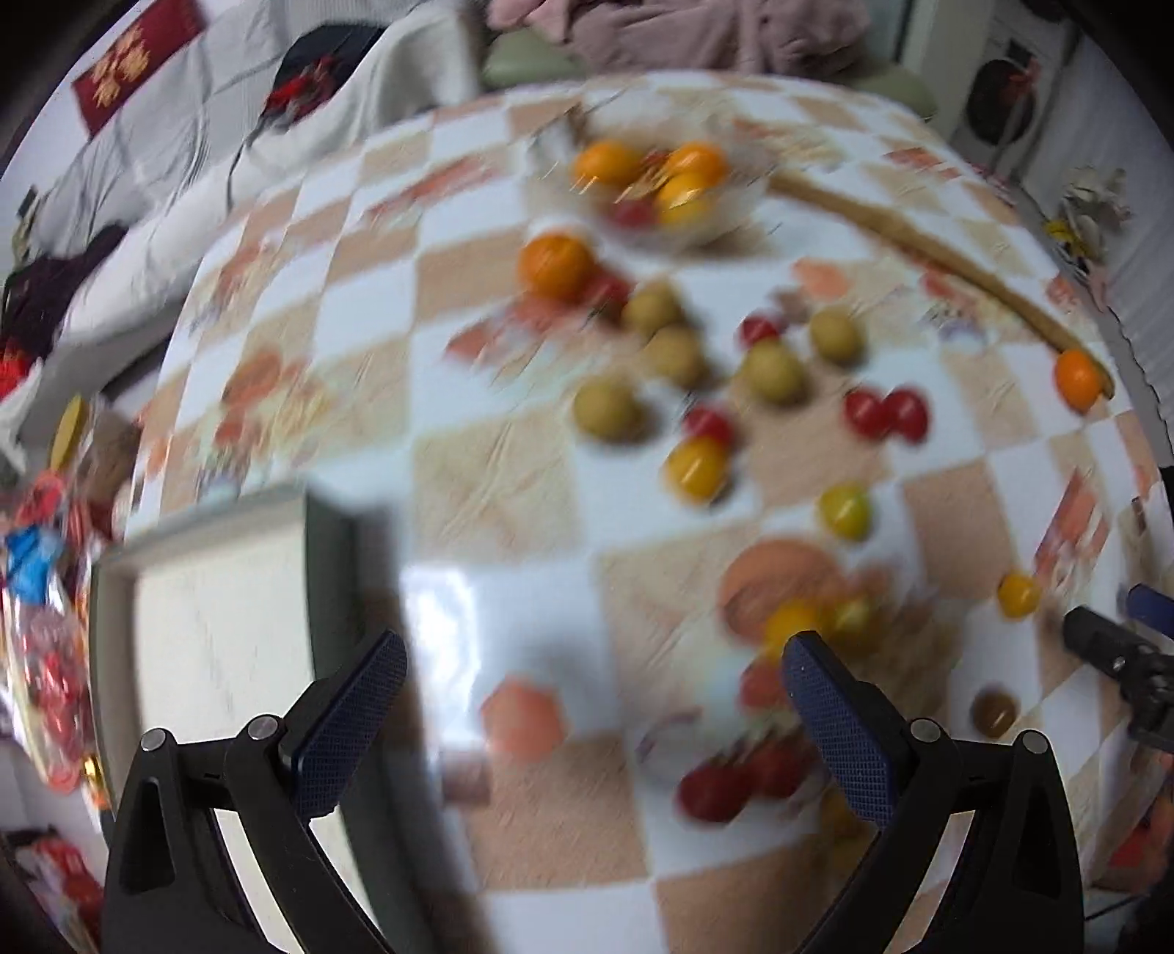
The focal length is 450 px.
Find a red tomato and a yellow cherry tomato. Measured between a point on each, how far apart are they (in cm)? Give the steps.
Red tomato: at (715, 789), depth ~ 11.4 cm
Yellow cherry tomato: at (698, 461), depth ~ 14.8 cm
Offset in the image plane ~ 10.1 cm
Depth offset = 14.8 - 11.4 = 3.4 cm
Total distance = sqrt(offset in the image plane**2 + depth offset**2) = sqrt(10.1**2 + 3.4**2) = 10.7 cm
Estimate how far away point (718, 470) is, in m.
0.149
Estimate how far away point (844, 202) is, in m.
0.202
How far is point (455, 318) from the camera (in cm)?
20.1
